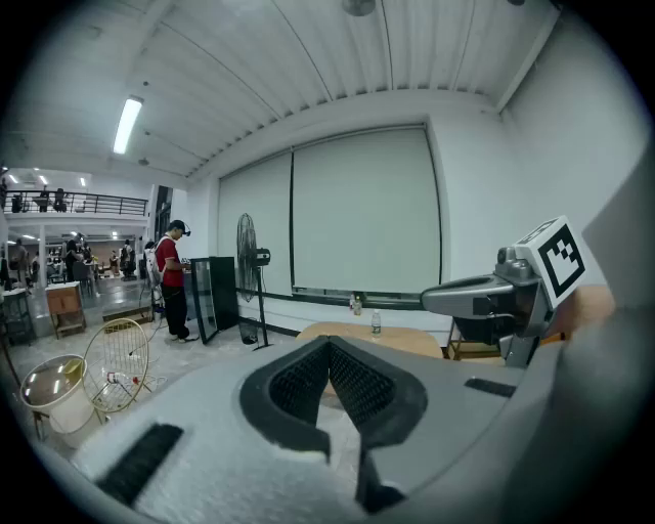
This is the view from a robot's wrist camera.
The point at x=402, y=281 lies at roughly 1571 millimeters from the camera.
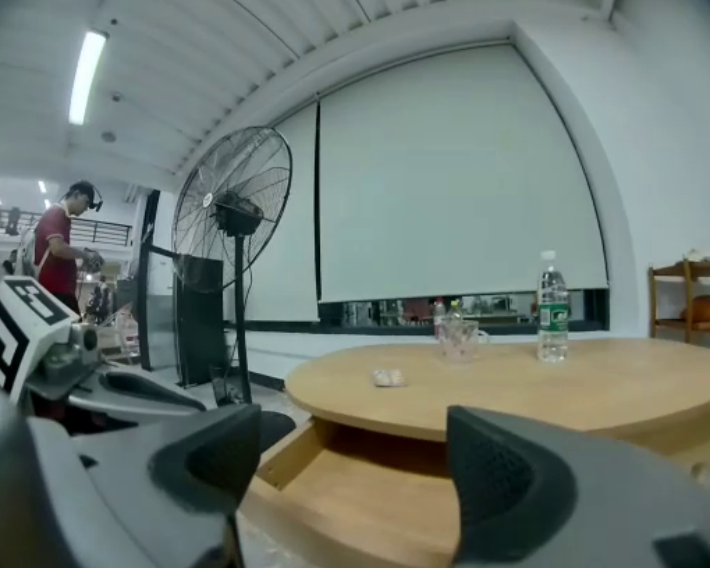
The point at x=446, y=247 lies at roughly 1119 millimeters from the camera.
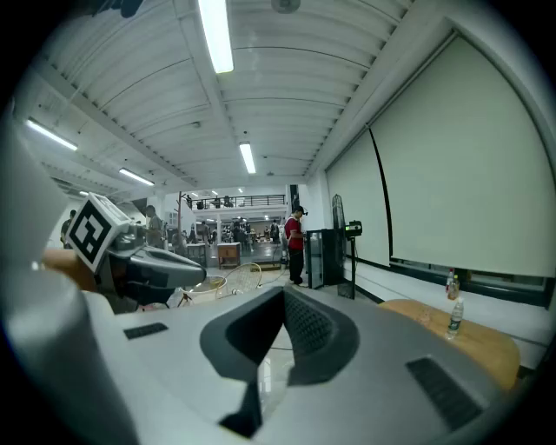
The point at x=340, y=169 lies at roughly 2564 millimeters from the camera.
